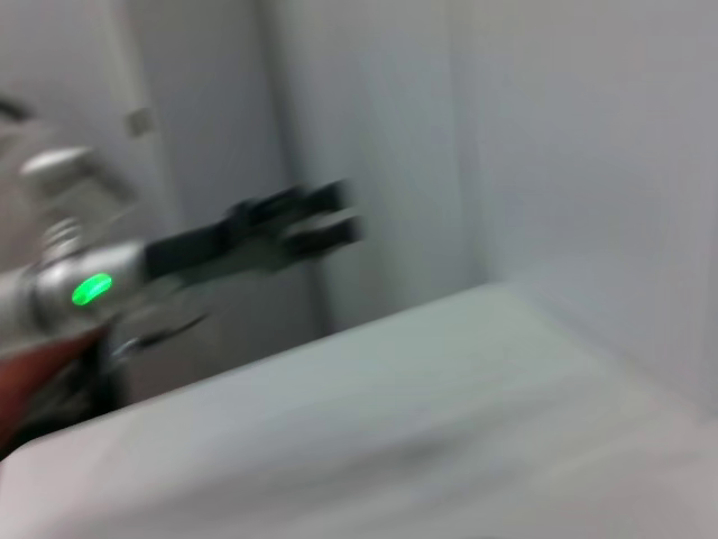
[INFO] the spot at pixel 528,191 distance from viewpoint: 73 cm
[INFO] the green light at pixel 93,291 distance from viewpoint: 52 cm
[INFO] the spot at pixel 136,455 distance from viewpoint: 73 cm
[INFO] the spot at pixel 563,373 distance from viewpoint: 67 cm
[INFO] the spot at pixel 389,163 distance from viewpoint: 108 cm
